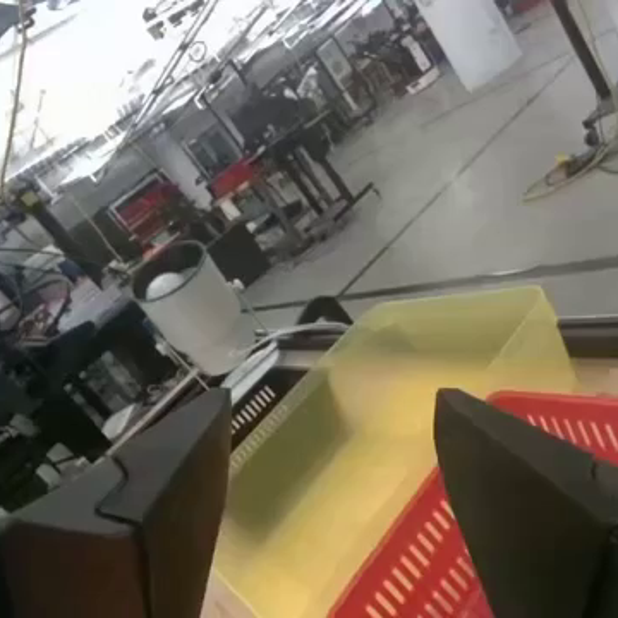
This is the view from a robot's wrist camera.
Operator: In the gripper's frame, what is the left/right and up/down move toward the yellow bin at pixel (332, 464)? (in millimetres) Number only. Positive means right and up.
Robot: 30, -224
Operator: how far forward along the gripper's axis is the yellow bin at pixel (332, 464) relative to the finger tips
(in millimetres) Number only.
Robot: 293
